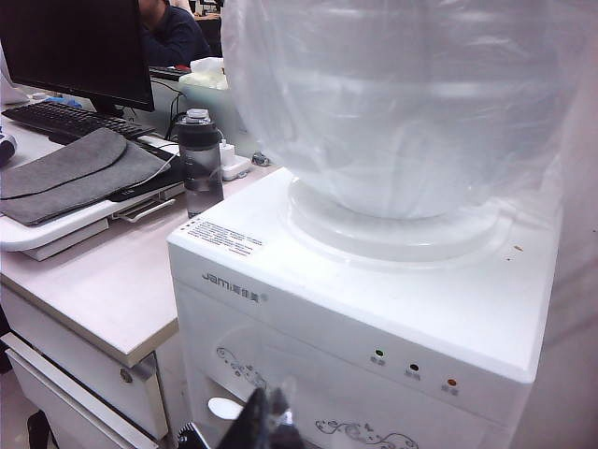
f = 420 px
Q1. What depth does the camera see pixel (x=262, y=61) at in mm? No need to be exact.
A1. The distance from the camera to pixel (x=262, y=61) comes out to 288 millimetres.

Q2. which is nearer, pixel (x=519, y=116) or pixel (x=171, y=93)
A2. For pixel (x=519, y=116) versus pixel (x=171, y=93), closer to the camera is pixel (x=519, y=116).

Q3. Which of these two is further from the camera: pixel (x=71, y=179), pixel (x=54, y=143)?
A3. Of pixel (x=71, y=179) and pixel (x=54, y=143), the more distant from the viewpoint is pixel (x=54, y=143).

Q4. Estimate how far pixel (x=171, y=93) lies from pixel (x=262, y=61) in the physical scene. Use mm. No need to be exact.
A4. The straight-line distance between pixel (x=262, y=61) and pixel (x=171, y=93) is 931 millimetres.

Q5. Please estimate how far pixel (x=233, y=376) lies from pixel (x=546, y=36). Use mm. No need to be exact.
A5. Straight-line distance, pixel (x=233, y=376) to pixel (x=546, y=36): 354 millimetres.

